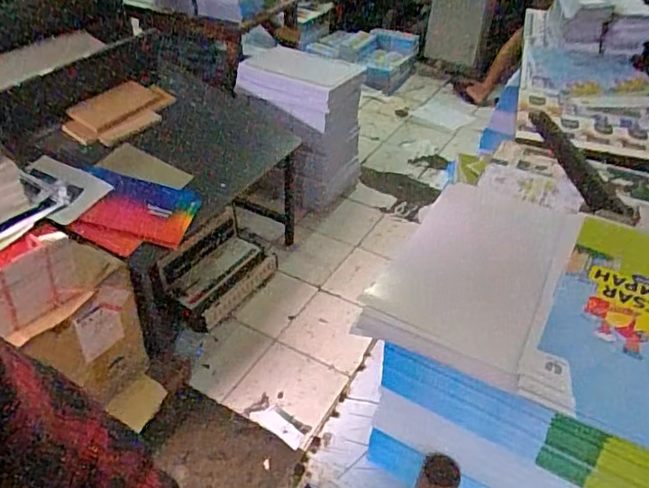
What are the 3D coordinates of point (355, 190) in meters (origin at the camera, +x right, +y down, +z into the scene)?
(0.162, -0.278, 2.917)

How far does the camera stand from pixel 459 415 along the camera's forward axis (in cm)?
54.7

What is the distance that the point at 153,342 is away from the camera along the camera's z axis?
1.885 metres

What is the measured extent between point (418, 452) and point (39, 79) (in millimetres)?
1822

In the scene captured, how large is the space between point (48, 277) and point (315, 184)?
1541mm

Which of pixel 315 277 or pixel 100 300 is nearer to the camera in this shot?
pixel 100 300

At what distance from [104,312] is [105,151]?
667mm

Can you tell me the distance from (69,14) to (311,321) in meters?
1.610

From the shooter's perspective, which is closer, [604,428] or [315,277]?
[604,428]

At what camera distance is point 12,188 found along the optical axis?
1214 millimetres

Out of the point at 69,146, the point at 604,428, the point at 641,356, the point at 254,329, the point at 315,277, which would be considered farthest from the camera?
the point at 315,277

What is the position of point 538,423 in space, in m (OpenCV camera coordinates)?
(0.189, 0.158, 0.491)

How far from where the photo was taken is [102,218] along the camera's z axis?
5.301ft

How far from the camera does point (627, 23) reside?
2257 millimetres

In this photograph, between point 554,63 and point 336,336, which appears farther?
point 554,63

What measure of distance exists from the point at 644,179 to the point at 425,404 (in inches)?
43.08

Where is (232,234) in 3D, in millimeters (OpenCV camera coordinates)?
(-375, -40, 2266)

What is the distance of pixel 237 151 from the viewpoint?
2.442 meters

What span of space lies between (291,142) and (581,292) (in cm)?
200.2

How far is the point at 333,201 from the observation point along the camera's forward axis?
2.649 m

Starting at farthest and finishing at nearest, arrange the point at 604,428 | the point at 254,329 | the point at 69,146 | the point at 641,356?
the point at 254,329 → the point at 69,146 → the point at 641,356 → the point at 604,428

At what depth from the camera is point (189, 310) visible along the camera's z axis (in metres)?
2.034

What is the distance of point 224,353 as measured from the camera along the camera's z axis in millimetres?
1921
